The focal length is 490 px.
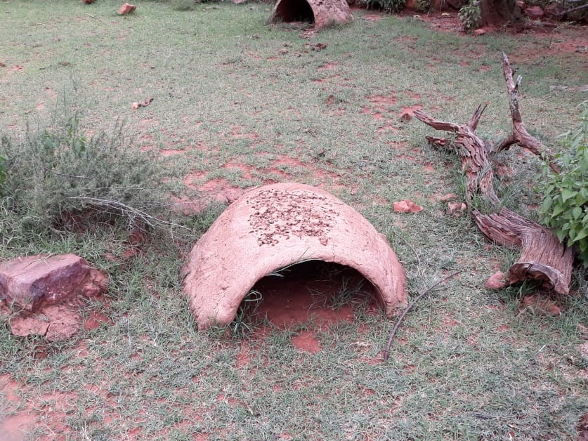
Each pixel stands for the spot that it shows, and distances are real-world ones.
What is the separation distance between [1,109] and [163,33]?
390cm

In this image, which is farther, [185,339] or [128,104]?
[128,104]

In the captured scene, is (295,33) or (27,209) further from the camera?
(295,33)

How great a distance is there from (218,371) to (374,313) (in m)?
0.91

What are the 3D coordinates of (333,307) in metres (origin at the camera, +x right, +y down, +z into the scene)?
(0.22, 0.50, 2.79)

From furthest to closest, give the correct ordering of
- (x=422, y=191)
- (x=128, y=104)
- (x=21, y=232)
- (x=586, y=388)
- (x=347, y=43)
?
(x=347, y=43)
(x=128, y=104)
(x=422, y=191)
(x=21, y=232)
(x=586, y=388)

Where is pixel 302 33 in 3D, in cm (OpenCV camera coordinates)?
(15, -326, 857)

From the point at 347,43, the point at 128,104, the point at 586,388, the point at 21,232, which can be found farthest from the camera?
the point at 347,43

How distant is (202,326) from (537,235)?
2119mm

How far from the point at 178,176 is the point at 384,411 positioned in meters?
2.19

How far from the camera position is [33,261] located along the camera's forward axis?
107 inches

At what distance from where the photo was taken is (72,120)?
3.43 meters

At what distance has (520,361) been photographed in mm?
2444

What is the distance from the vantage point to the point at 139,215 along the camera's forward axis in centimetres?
308

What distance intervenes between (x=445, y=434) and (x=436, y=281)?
3.52 feet

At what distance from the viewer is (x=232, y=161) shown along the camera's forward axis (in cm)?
446

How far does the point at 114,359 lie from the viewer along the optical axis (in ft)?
8.01

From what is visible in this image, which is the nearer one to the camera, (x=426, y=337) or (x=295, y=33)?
(x=426, y=337)

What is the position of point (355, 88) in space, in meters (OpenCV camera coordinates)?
(0.77, -1.65, 6.16)

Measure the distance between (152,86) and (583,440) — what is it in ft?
19.0

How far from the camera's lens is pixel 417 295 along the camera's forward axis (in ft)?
9.46

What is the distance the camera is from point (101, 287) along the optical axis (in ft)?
9.15

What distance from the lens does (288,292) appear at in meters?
2.94
